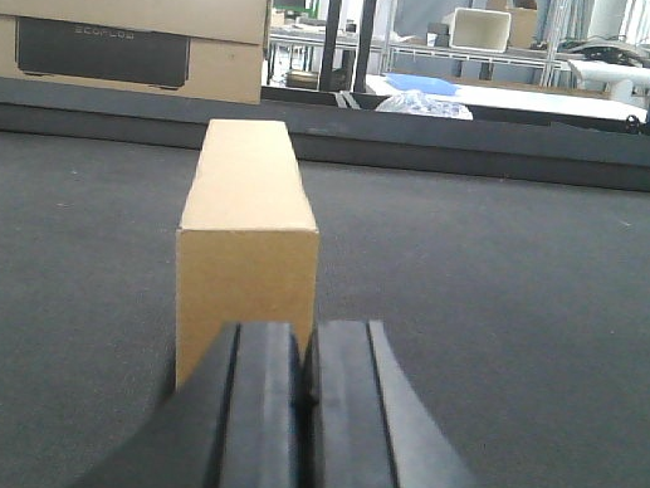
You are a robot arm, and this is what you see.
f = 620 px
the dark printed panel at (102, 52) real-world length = 9.7 inches
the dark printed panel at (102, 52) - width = 3.0 inches
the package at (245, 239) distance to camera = 9.0 inches
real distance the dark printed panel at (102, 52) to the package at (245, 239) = 30.9 inches
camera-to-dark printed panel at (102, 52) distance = 36.7 inches
